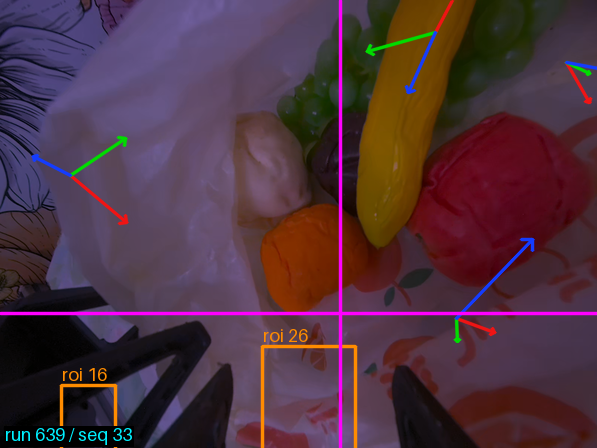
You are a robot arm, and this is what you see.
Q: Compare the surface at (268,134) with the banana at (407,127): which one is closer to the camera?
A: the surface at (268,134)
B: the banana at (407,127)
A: B: the banana at (407,127)
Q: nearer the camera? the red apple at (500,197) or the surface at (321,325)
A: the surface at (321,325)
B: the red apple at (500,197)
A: B: the red apple at (500,197)
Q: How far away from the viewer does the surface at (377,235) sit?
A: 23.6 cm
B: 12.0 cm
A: B: 12.0 cm
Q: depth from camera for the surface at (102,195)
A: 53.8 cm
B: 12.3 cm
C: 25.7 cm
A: B: 12.3 cm
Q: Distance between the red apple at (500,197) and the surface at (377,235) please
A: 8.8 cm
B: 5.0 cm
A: B: 5.0 cm
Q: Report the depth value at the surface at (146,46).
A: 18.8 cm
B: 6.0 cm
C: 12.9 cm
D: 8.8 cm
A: D: 8.8 cm
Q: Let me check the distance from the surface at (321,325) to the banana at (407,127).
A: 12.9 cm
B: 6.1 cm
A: A: 12.9 cm
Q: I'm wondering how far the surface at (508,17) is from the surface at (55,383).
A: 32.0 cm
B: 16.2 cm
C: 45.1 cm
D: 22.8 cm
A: D: 22.8 cm
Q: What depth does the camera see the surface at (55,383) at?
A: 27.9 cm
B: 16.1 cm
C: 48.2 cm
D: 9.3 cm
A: D: 9.3 cm
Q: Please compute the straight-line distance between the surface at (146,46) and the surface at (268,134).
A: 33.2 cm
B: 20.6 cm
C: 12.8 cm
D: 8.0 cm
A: D: 8.0 cm
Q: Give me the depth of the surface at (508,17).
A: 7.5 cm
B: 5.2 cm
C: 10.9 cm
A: C: 10.9 cm
